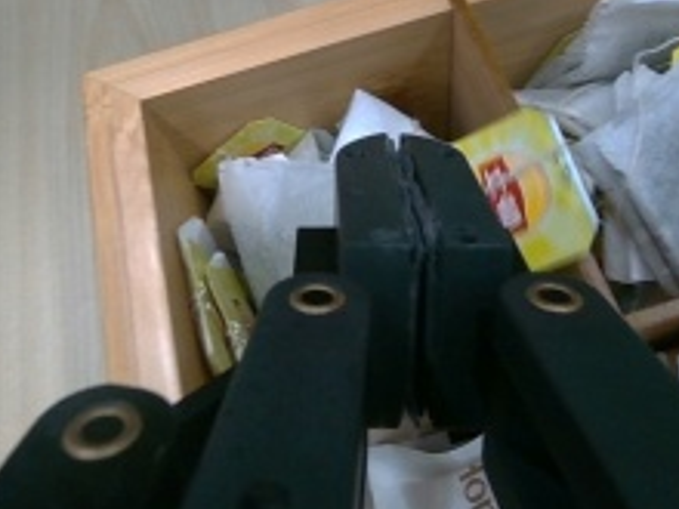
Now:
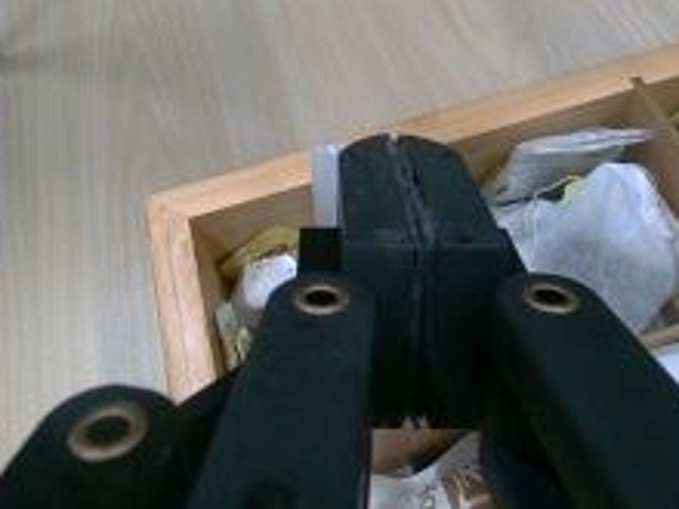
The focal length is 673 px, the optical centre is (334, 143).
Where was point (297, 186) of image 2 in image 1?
[294, 55]
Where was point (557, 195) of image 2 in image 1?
[662, 63]
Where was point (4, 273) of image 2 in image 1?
out of view
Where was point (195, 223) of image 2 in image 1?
[151, 108]
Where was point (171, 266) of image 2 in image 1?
[114, 165]
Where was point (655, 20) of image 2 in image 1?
out of view
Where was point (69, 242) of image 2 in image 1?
[22, 153]
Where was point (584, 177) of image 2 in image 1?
out of view
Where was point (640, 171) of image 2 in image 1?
out of view
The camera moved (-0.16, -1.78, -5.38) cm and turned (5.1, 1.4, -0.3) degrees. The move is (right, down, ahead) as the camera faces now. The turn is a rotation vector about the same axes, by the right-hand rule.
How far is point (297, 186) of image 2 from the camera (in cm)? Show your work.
Match in image 1: (294, 55)
Lens distortion: small
Corrected for the turn = (294, 55) rotated by (-5.1, -1.4, 0.3) degrees = (278, 115)
Parallax in y = 115 - 186 = -71 px
Pixels from centre = 115 - 143 = -28 px
Depth = (focal length * move down - pixels from centre * move ahead) / parallax = (673 * (-1.78) - (-28) * (-5.38)) / (-71) = (-1197.94 - 150.64) / (-71) = -1348.58 / (-71) = 19.0 cm
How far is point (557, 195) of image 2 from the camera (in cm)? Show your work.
Match in image 1: (662, 63)
Lens distortion: small
Corrected for the turn = (662, 63) rotated by (-5.1, -1.4, 0.3) degrees = (640, 125)
Parallax in x = 640 - 557 = 83 px
Pixels from centre = 640 - 334 = 306 px
Depth = (focal length * move right - pixels from centre * move ahead) / parallax = (673 * (-0.16) - 306 * (-5.38)) / 83 = (-107.68 - (-1646.28)) / 83 = 1538.6 / 83 = 18.5 cm
